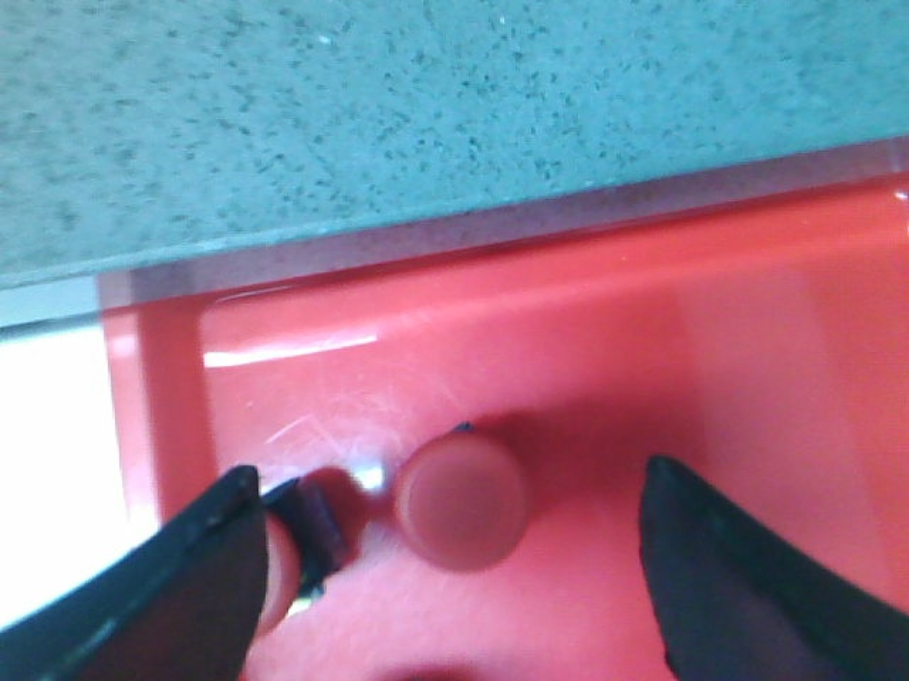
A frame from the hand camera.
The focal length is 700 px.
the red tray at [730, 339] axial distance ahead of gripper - 15.1 cm
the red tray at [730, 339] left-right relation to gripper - right
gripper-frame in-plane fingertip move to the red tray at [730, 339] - right by 10.2 cm and down by 2.8 cm
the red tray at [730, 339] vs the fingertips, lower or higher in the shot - higher
